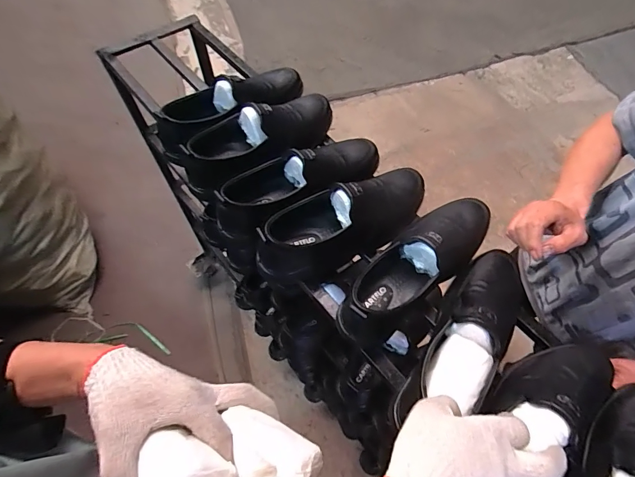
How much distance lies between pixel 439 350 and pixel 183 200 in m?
1.02

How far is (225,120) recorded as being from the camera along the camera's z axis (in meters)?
0.64

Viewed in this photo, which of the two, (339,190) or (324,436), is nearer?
(339,190)

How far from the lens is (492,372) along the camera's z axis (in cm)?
44.6

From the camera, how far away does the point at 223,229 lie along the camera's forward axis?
0.58 metres

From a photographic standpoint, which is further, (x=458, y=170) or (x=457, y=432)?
(x=458, y=170)

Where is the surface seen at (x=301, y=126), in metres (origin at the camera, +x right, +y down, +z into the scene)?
(-0.029, -0.205, 0.704)

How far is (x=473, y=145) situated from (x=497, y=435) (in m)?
2.04

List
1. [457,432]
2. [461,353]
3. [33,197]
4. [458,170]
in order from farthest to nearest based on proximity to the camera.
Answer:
[458,170] → [33,197] → [461,353] → [457,432]

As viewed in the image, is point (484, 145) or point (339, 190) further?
point (484, 145)

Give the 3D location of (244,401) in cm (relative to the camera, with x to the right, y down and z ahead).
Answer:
(-7.5, 16.8, 41.2)

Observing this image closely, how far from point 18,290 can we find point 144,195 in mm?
771

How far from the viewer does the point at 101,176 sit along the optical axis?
2148mm

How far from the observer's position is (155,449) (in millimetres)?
359

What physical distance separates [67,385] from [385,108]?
6.942 feet

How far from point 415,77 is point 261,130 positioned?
207.9 centimetres

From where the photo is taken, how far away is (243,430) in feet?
1.25

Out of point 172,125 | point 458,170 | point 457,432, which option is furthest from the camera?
point 458,170

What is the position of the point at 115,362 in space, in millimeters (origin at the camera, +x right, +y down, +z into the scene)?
(-193, 118, 388)

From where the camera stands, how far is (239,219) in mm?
569

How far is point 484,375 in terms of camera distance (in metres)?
0.44

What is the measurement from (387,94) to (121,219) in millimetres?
1681

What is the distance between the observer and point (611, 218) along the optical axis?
64.3 cm
